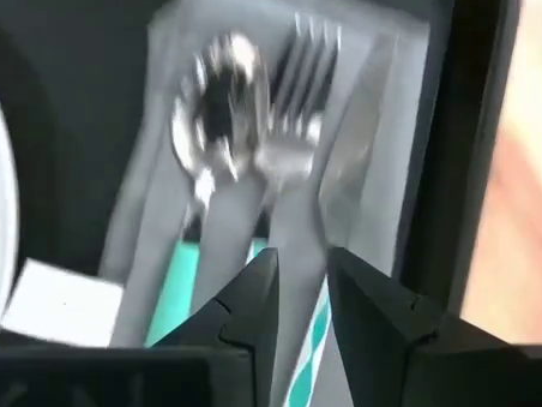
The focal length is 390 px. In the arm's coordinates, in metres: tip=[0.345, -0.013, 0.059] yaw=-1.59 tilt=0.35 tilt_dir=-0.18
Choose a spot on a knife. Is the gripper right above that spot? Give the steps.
Knife: pixel (360, 120)
Going straight down, the gripper lands at: (293, 244)
Gap right in the image ≈ 0.030 m
Gap up in the image ≈ 0.055 m
Image right, in the arm's axes = (cos(yaw), sin(yaw)) = (cos(-1.59), sin(-1.59)) = (-0.019, -1.000)
Image up, in the arm's axes = (-sin(yaw), cos(yaw)) = (1.000, -0.019)
Move = gap right × image right + gap up × image up = 0.030 × (-0.019, -1.000) + 0.055 × (1.000, -0.019) = (0.054, -0.031) m
Target = tip + move = (0.345, -0.013) + (0.054, -0.031) = (0.399, -0.044) m
Length of the move = √(0.054² + (-0.031)²) = 0.062 m
Lined up (within 0.02 m)? 0.062 ≥ 0.02, so no
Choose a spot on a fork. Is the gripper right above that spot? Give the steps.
Fork: pixel (299, 85)
Going straight down, the gripper lands at: (293, 244)
Gap right in the image ≈ 0.003 m
Gap up in the image ≈ 0.070 m
Image right, in the arm's axes = (cos(yaw), sin(yaw)) = (cos(-1.59), sin(-1.59)) = (-0.019, -1.000)
Image up, in the arm's axes = (-sin(yaw), cos(yaw)) = (1.000, -0.019)
Move = gap right × image right + gap up × image up = 0.003 × (-0.019, -1.000) + 0.070 × (1.000, -0.019) = (0.070, -0.004) m
Target = tip + move = (0.345, -0.013) + (0.070, -0.004) = (0.415, -0.017) m
Length of the move = √(0.070² + (-0.004)²) = 0.070 m
Lined up (within 0.02 m)? 0.070 ≥ 0.02, so no
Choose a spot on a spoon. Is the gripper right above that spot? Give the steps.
Spoon: pixel (214, 96)
Going straight down, the gripper lands at: (293, 244)
Gap right in the image ≈ -0.034 m
Gap up in the image ≈ 0.063 m
Image right, in the arm's axes = (cos(yaw), sin(yaw)) = (cos(-1.59), sin(-1.59)) = (-0.019, -1.000)
Image up, in the arm's axes = (-sin(yaw), cos(yaw)) = (1.000, -0.019)
Move = gap right × image right + gap up × image up = -0.034 × (-0.019, -1.000) + 0.063 × (1.000, -0.019) = (0.064, 0.033) m
Target = tip + move = (0.345, -0.013) + (0.064, 0.033) = (0.409, 0.020) m
Length of the move = √(0.064² + 0.033²) = 0.072 m
Lined up (within 0.02 m)? 0.072 ≥ 0.02, so no
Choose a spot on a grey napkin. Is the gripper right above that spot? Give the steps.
Grey napkin: pixel (152, 204)
Going straight down, the gripper lands at: (293, 244)
Gap right in the image ≈ -0.058 m
Gap up in the image ≈ 0.017 m
Image right, in the arm's axes = (cos(yaw), sin(yaw)) = (cos(-1.59), sin(-1.59)) = (-0.019, -1.000)
Image up, in the arm's axes = (-sin(yaw), cos(yaw)) = (1.000, -0.019)
Move = gap right × image right + gap up × image up = -0.058 × (-0.019, -1.000) + 0.017 × (1.000, -0.019) = (0.018, 0.058) m
Target = tip + move = (0.345, -0.013) + (0.018, 0.058) = (0.363, 0.045) m
Length of the move = √(0.018² + 0.058²) = 0.061 m
Lined up (within 0.02 m)? 0.061 ≥ 0.02, so no
